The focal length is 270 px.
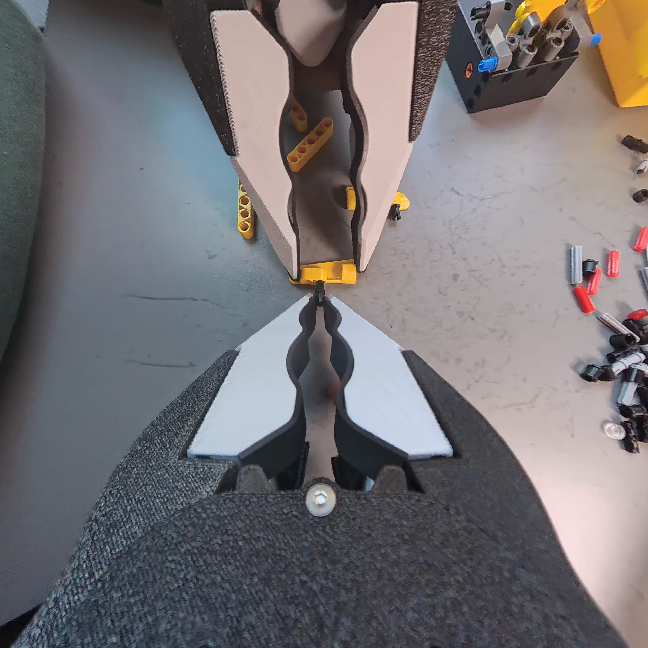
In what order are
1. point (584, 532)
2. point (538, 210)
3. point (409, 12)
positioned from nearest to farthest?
point (409, 12)
point (584, 532)
point (538, 210)

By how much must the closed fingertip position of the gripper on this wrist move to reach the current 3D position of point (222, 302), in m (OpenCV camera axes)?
(-0.058, 0.002, 0.003)

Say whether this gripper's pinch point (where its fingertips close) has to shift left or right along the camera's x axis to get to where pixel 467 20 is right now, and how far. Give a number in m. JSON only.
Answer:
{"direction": "right", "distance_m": 0.085}

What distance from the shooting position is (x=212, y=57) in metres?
0.094

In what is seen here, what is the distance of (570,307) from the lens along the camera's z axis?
161mm

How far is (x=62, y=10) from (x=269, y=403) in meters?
0.303

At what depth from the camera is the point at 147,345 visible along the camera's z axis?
150mm

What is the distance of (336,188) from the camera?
0.169 meters

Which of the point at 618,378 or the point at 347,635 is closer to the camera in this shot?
the point at 347,635

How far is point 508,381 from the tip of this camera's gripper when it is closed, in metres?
0.114

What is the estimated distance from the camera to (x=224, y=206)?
165 mm

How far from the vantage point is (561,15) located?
14.4cm

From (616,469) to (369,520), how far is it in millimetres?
185

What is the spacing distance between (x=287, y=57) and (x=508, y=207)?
14.9 cm

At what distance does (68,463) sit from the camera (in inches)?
5.48

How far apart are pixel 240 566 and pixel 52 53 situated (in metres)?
0.302

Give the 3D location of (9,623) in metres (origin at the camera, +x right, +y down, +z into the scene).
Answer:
(-0.143, 0.137, 0.124)

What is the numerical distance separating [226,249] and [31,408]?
0.132 m

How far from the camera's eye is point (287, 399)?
0.077 metres

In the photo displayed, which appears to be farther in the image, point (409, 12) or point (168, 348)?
point (168, 348)

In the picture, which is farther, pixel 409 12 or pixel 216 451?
pixel 409 12

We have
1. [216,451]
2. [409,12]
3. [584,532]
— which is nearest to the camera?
[216,451]

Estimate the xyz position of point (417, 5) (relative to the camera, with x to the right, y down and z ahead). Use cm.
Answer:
(3.2, -10.9, 9.3)

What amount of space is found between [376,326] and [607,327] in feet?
0.448

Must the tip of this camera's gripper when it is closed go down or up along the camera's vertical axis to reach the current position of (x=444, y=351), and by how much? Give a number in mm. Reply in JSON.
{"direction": "down", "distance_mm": 30}

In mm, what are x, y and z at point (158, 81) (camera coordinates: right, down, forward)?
(-108, -158, 177)

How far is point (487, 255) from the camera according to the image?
0.540 ft
